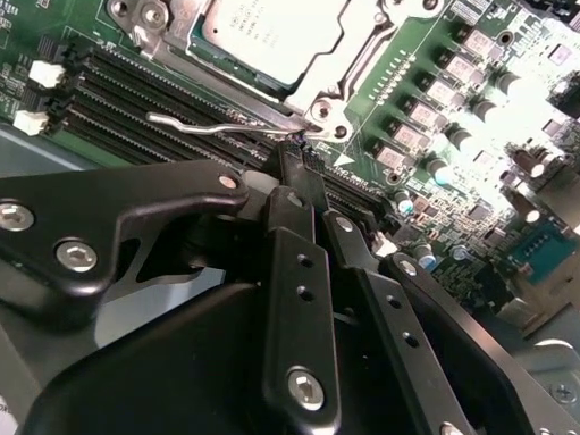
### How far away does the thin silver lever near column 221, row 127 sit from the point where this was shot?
approximately 17.5cm

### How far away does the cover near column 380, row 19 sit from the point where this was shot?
approximately 15.7cm

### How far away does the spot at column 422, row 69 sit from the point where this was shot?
approximately 17.0cm

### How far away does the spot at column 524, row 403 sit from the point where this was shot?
approximately 8.8cm

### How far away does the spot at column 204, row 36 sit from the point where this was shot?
approximately 15.2cm

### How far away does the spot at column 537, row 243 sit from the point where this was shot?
approximately 20.9cm

